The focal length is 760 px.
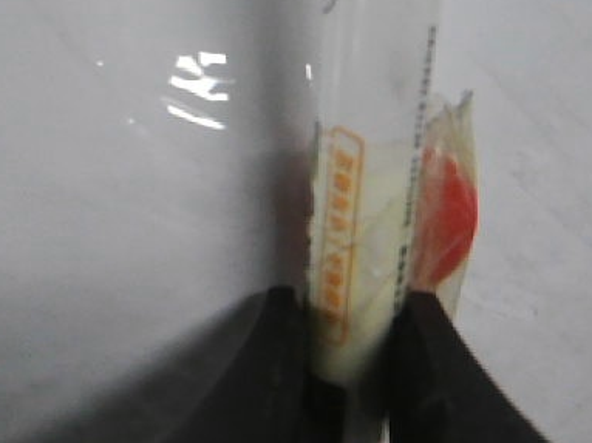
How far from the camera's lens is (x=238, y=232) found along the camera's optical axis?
0.127m

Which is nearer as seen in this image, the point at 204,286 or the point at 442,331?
the point at 442,331

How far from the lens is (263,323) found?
102mm

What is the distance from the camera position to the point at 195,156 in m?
0.121

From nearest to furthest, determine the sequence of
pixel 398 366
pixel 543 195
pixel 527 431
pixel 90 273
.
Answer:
pixel 527 431, pixel 398 366, pixel 90 273, pixel 543 195

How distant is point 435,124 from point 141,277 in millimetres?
55

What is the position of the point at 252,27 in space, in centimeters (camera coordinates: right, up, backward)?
(-0.7, 3.0, -11.7)

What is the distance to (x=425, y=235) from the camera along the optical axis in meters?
0.127

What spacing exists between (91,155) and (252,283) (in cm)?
3.4

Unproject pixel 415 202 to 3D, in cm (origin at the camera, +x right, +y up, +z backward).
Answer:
(1.7, 0.3, -10.6)

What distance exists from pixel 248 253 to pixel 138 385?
0.027 metres

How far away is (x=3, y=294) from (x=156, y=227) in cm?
2.4

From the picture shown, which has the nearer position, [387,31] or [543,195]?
[387,31]

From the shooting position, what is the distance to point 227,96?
0.120 meters

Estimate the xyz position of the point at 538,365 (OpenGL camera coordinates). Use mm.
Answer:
(49, -29, -157)

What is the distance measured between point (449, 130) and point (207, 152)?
4.3 centimetres

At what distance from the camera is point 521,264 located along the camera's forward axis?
0.148 meters

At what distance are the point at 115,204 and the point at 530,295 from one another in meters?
0.082

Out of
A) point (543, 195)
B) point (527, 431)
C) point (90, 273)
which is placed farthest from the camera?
point (543, 195)

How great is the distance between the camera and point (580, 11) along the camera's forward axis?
133 millimetres

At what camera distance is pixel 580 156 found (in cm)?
14.3

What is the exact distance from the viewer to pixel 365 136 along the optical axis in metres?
0.096

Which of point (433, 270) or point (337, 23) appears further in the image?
point (433, 270)
